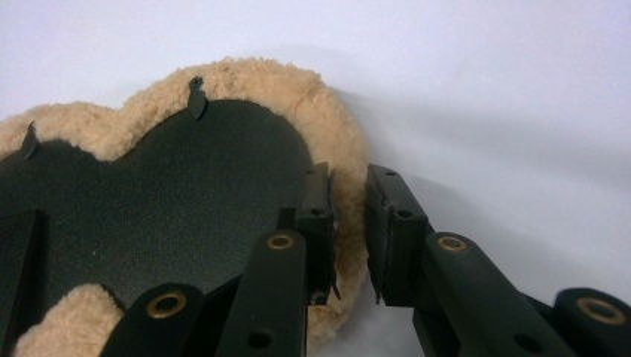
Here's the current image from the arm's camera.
Tell me how far into the scene the spot at [218, 143] sits, measured from the camera. Answer in m.
0.140 m

Need the closer of the spot at [371, 167] and the spot at [280, 234] to the camera.
the spot at [280, 234]

The spot at [506, 176] or the spot at [378, 208]: which one is farther away from the camera?
the spot at [506, 176]

